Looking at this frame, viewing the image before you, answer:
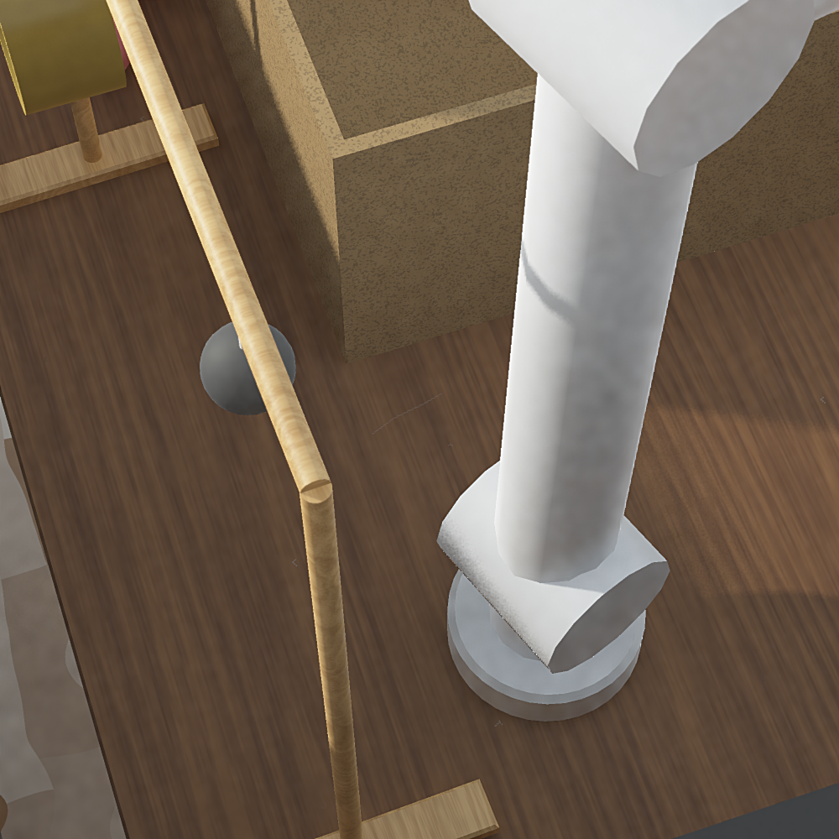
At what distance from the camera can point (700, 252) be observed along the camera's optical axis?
1.41 meters

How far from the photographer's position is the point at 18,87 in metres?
1.01

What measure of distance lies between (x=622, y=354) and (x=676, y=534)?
0.38 metres

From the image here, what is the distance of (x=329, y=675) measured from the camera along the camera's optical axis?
97.4cm

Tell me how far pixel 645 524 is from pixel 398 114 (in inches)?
13.06

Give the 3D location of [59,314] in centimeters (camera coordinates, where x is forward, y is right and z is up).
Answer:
(139.4, -22.5, 6.6)

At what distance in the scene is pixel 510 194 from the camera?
127.3 cm

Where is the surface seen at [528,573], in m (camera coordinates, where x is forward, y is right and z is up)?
(1.152, 0.057, -0.079)

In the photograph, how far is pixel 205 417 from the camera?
4.460 ft

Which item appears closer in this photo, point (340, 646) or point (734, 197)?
point (340, 646)

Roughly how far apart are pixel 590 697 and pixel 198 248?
394mm

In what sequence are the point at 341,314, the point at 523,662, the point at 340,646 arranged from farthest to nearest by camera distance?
the point at 341,314 → the point at 523,662 → the point at 340,646

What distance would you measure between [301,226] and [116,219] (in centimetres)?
12.9

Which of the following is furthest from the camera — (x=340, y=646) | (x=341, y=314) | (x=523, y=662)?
(x=341, y=314)

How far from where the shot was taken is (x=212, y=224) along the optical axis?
2.866 feet

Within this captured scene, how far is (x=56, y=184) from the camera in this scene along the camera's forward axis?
1427 millimetres

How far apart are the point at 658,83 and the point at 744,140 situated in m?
0.57

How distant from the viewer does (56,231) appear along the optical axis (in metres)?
1.42

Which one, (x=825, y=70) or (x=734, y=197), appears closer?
(x=825, y=70)

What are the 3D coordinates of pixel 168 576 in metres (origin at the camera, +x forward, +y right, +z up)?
(1.309, -0.147, -0.092)

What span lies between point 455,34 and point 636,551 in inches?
18.66

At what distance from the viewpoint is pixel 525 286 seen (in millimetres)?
942
